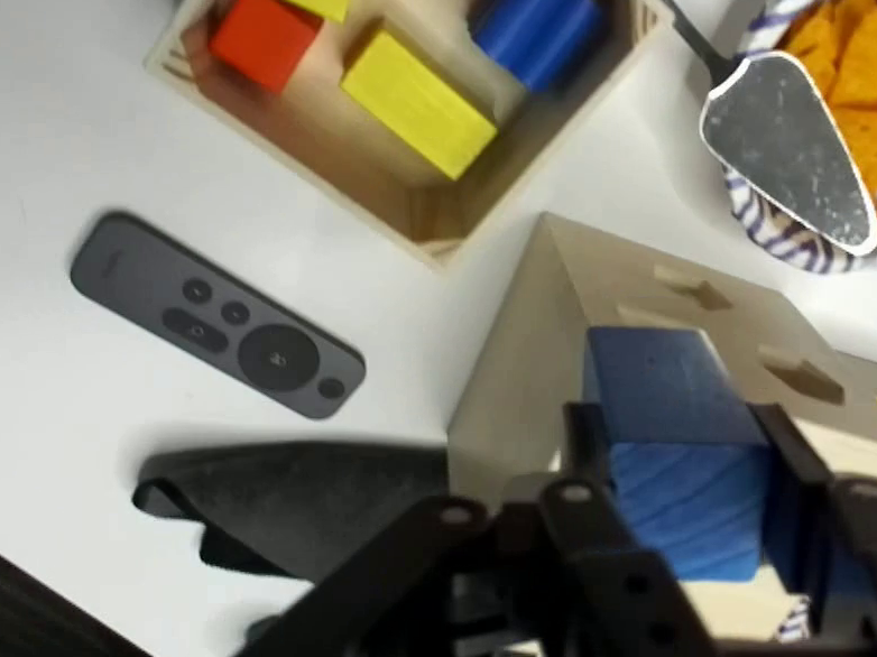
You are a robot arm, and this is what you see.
Can you tell me whether the red block near (266, 34) or the remote is smaller in real life?
the red block

right or left: where does the blue block near (694, 457) have to go to get to the remote?
left

Tell me whether the remote needs to go down or up in the image to reach the blue block near (694, 457).
down

Answer right or left: where is the blue block near (694, 457) relative to the red block near (266, 34) in the photo?
right

As the frame is displayed, does the remote sit down or up from the red block near (266, 34)?
down

To reach where the blue block near (694, 457) sits, must the remote move closer to the camera or farther from the camera?
closer

